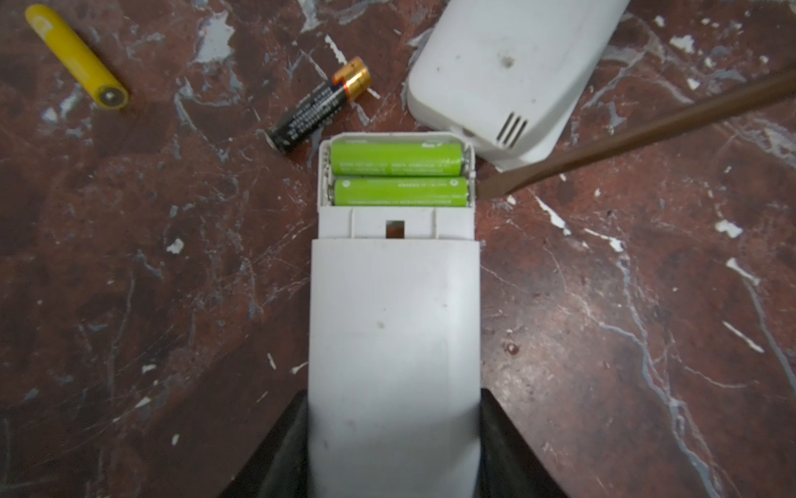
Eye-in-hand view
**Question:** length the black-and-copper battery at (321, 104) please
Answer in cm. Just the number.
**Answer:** 4.2

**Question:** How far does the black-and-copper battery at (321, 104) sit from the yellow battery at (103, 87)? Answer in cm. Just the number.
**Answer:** 8.2

